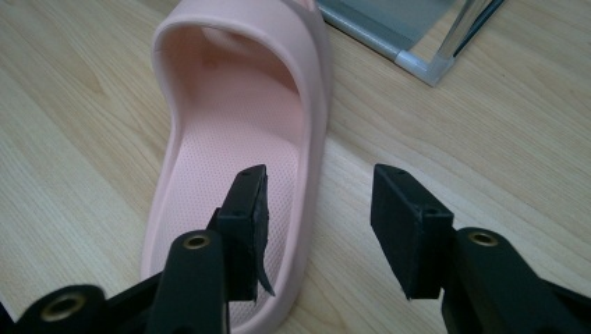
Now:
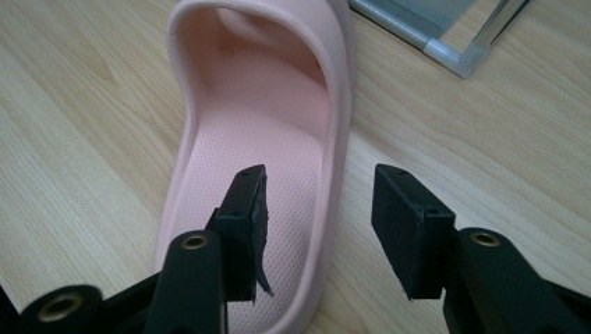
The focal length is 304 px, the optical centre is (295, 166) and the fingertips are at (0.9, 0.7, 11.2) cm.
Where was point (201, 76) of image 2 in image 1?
[186, 88]
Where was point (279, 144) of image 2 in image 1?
[258, 149]
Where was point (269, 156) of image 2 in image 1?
[249, 161]
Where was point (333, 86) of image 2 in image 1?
[306, 96]
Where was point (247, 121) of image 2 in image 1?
[229, 129]
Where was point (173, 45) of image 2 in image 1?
[158, 60]
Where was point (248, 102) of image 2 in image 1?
[230, 111]
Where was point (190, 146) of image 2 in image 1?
[175, 153]
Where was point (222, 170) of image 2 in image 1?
[205, 174]
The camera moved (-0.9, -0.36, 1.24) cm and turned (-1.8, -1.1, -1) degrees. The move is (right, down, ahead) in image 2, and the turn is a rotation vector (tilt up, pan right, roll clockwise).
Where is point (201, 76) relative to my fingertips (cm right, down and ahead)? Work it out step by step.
Match in image 1: (186, 88)
Lens distortion: small
With the camera's turn undone = (186, 88) rotated by (1.8, 1.1, 1) degrees = (193, 76)
Disparity in x = 193 - 201 = -8 px, too small to triangulate
Depth ≈ 16.8 cm
Right of the camera = (x - centre x) * depth / focal length = (201 - 295) * 16.8 / 304 = -5.2 cm
Down from the camera = (y - centre y) * depth / focal length = (76 - 166) * 16.8 / 304 = -5.0 cm
From the fingertips = (right, down, depth) - fingertips = (-5.2, -5.0, 16.8) - (0.9, 0.7, 11.2) = (-6.1, -5.7, 5.6) cm
Would closing now pinch that exact spot? no
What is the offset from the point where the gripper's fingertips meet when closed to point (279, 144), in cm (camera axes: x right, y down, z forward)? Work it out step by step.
Match in image 1: (258, 149)
Lens distortion: small
With the camera's turn undone = (258, 149) rotated by (1.8, 1.1, 1) degrees = (264, 139)
Disparity in x = 264 - 279 = -15 px
Pixels from centre = 264 - 295 = -31 px
Depth = (focal length * move right - pixels from centre * move ahead) / disparity = (304 * (-0.9) - (-31) * 1.24) / (-15) = (-273.6 - (-38.44)) / (-15) = -235.16 / (-15) = 15.7 cm
Right of the camera = (x - centre x) * depth / focal length = (279 - 295) * 15.7 / 304 = -0.8 cm
Down from the camera = (y - centre y) * depth / focal length = (144 - 166) * 15.7 / 304 = -1.1 cm
From the fingertips = (right, down, depth) - fingertips = (-0.8, -1.1, 15.7) - (0.9, 0.7, 11.2) = (-1.7, -1.8, 4.5) cm
Would closing now pinch that exact spot? no
